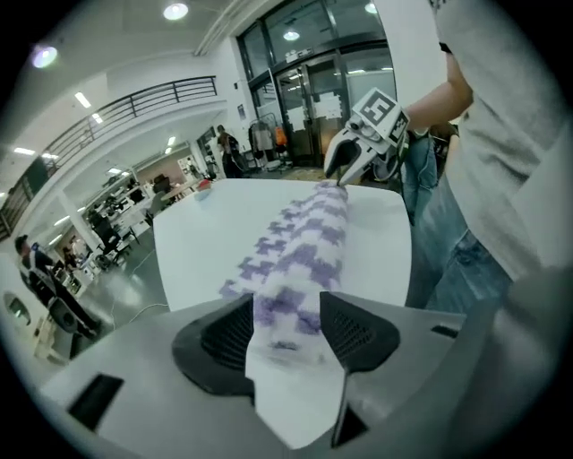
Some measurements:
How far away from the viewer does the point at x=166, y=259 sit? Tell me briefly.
12.1 in, roughly.
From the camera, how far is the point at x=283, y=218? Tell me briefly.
Roughly 13.6 in.
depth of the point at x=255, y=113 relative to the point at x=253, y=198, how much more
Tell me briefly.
Roughly 113.3 in.
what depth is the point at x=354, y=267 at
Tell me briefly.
It's about 8.5 in away.
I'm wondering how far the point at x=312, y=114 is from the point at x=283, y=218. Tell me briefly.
I'd say 153.8 in.
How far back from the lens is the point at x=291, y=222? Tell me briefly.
It's 12.7 in away.
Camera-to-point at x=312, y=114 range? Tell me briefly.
Roughly 113.4 in from the viewpoint.
